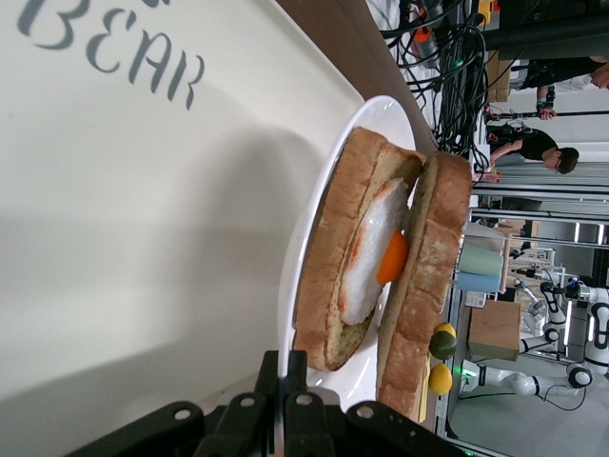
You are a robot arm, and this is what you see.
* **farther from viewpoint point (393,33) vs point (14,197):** point (393,33)
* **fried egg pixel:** (376,258)
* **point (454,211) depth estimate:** 180 millimetres
